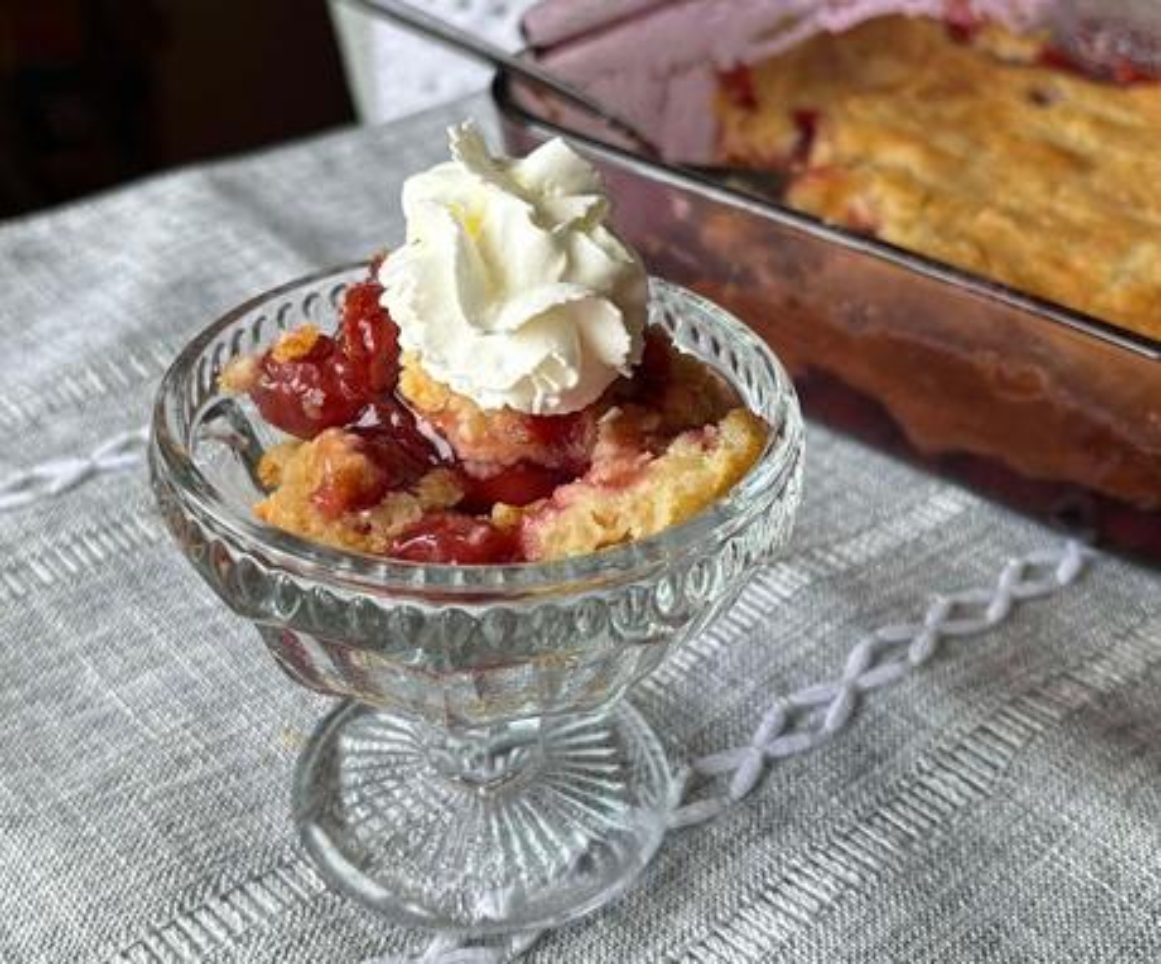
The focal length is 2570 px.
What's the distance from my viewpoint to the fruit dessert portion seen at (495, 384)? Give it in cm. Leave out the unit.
39.7
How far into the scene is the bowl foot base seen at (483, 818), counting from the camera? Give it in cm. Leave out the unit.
45.1
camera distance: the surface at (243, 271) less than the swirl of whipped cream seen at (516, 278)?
no
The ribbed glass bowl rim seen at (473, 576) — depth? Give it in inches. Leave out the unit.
15.0
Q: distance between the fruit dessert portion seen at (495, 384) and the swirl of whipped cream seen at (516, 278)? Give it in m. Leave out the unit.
0.018
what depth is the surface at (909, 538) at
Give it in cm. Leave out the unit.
51.8
